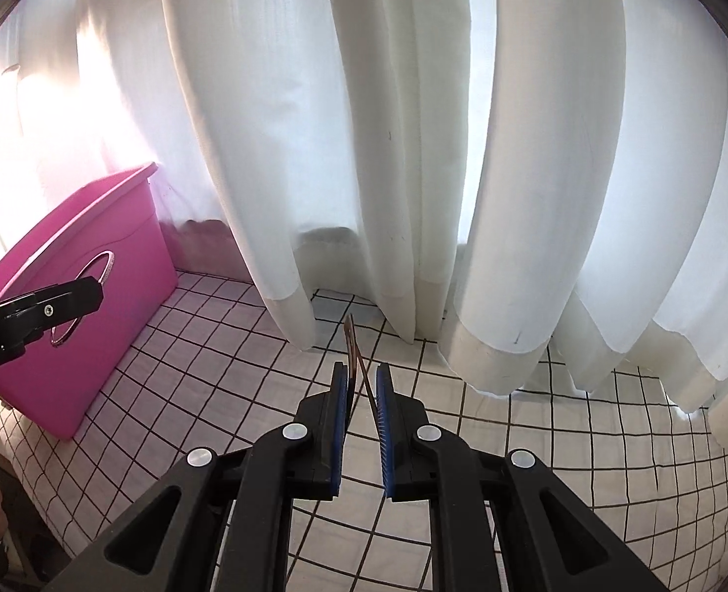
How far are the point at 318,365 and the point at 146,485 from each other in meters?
0.217

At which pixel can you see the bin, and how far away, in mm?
[111,234], 250 mm

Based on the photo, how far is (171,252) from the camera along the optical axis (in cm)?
40.8

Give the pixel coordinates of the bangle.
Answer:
(106,266)

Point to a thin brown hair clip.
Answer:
(352,338)

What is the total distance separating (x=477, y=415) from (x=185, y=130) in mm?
444

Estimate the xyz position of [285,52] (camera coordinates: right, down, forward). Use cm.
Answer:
(-7.0, -22.1, 20.3)

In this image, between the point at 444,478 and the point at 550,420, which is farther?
the point at 550,420

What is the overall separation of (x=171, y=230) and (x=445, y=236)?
15.17 inches

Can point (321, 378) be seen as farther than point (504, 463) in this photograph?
Yes

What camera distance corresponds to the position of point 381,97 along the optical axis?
0.156m

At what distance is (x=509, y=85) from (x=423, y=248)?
155mm

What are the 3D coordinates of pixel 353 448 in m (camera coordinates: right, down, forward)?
(-0.009, 0.126, 0.230)

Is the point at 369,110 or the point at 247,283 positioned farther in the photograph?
the point at 247,283

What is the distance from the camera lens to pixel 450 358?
0.278 metres

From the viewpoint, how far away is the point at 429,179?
0.212 m

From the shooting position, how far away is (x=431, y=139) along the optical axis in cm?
19.1

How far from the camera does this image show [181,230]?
14.99 inches

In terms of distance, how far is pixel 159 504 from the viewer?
4.6 centimetres

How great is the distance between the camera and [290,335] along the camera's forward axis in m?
0.299
